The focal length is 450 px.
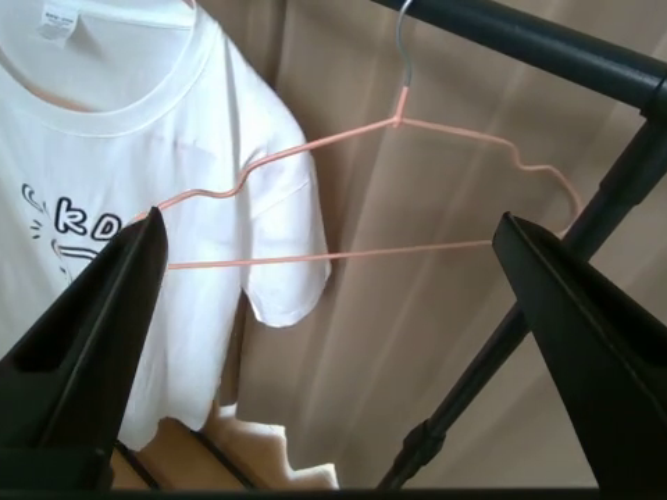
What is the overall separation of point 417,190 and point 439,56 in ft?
0.56

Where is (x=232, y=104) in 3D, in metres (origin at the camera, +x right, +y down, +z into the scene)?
(-0.099, -0.144, 0.440)

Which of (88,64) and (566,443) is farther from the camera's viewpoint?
(566,443)

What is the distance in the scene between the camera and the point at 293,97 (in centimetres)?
61.2

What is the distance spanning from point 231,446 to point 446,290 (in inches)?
33.82

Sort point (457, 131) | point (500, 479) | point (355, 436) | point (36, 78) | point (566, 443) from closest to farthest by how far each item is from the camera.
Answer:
point (36, 78)
point (457, 131)
point (566, 443)
point (500, 479)
point (355, 436)

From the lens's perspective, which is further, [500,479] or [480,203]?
[500,479]

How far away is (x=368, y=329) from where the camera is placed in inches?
31.69

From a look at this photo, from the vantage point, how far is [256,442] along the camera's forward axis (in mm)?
1258

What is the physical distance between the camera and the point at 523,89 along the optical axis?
0.49 meters

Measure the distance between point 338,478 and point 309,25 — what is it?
1.14 metres

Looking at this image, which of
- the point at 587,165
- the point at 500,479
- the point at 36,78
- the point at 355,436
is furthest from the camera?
the point at 355,436

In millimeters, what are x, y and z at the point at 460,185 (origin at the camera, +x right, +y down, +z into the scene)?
(160, -82, 585)

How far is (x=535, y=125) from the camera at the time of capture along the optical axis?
0.49m

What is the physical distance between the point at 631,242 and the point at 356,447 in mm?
808

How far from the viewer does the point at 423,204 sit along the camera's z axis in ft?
2.03

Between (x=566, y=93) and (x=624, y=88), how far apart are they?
0.24 meters

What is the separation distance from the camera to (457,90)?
1.665 ft

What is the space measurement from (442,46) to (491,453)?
67.8 centimetres

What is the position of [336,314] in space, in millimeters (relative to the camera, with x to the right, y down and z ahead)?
(6, 110, 779)

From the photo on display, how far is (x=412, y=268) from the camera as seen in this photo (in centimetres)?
71.1

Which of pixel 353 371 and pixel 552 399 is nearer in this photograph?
pixel 552 399

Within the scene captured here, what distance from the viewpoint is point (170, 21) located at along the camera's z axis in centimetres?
38.5
